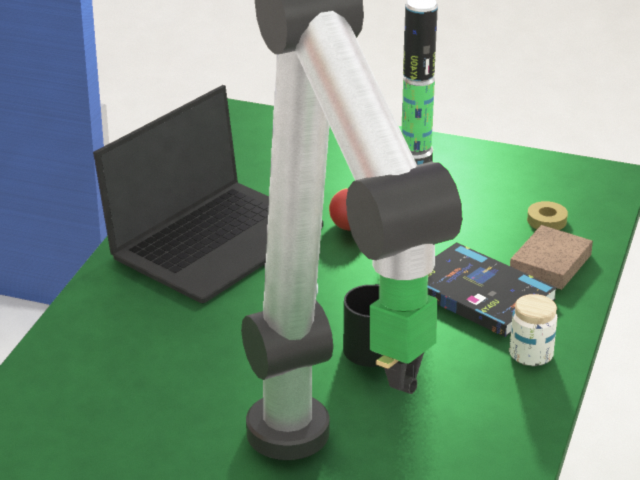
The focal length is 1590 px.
<question>Length of the straight line joining the can at column 418, row 114 and the book at column 481, row 287?
[A] 100 centimetres
[B] 180 centimetres
[C] 56 centimetres
[D] 31 centimetres</question>
<answer>D</answer>
<question>In terms of distance to the camera, which is greater: the spot at column 174, row 101 or the laptop at column 183, row 201?
[A] the spot at column 174, row 101
[B] the laptop at column 183, row 201</question>
<answer>A</answer>
<question>Which sits in front relative to the camera, the spot at column 201, row 58 or the book at column 481, row 287?
[A] the book at column 481, row 287
[B] the spot at column 201, row 58</question>
<answer>A</answer>
<question>Which of the can at column 418, row 114 and the spot at column 290, row 425 is at the greater distance from the camera?
[A] the can at column 418, row 114
[B] the spot at column 290, row 425</question>
<answer>A</answer>
<question>I want to know how far the spot at column 212, row 282 is from the camera.
[A] 263 centimetres
[B] 488 centimetres</question>
<answer>A</answer>
<question>Tell me if the spot at column 122, row 253 is beyond 210 centimetres from the camera.
[A] Yes
[B] No</question>
<answer>A</answer>
<question>Find the real distance, not the image one, between the laptop at column 183, row 201 and the spot at column 290, row 425.
[A] 33 centimetres
[B] 66 centimetres</question>
<answer>B</answer>
<question>What depth would a depth sensor at the camera report for the spot at column 381, row 49?
[A] 155 centimetres
[B] 285 centimetres
[C] 965 centimetres
[D] 525 centimetres</question>
<answer>D</answer>
